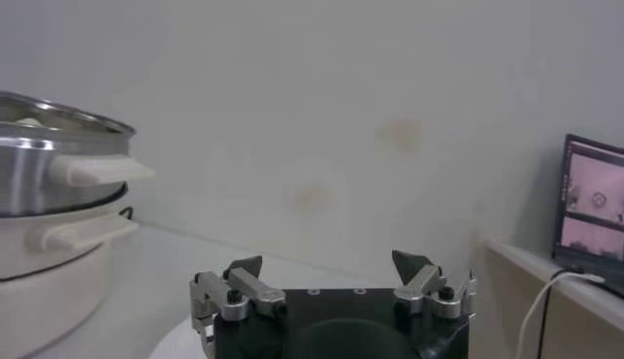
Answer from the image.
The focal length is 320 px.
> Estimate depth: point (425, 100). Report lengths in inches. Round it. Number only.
25
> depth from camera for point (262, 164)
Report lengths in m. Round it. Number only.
0.64
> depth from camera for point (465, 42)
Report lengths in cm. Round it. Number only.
61
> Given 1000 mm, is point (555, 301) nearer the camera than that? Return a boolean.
true
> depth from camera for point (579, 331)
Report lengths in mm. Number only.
433
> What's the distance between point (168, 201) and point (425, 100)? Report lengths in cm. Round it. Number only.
55
